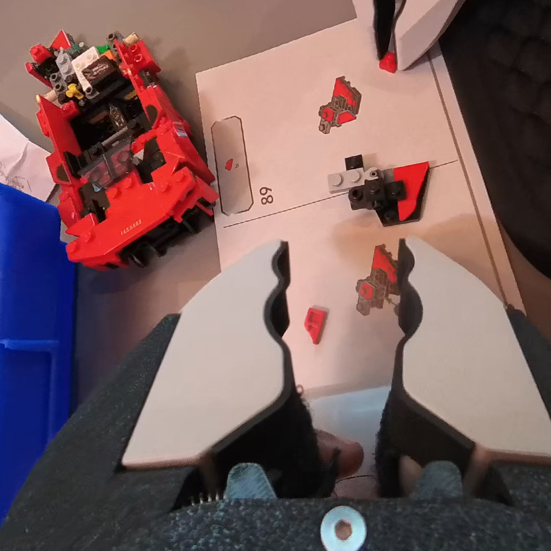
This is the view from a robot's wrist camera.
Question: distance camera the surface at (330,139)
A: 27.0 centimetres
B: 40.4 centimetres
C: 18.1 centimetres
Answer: C

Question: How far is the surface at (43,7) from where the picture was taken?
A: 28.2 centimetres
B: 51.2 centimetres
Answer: A

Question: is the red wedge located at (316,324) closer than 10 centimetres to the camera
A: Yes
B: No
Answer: B

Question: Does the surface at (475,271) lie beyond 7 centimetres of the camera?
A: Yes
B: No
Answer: A

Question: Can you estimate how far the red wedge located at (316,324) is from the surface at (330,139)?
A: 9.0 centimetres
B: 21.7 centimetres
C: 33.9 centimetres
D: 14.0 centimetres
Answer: A

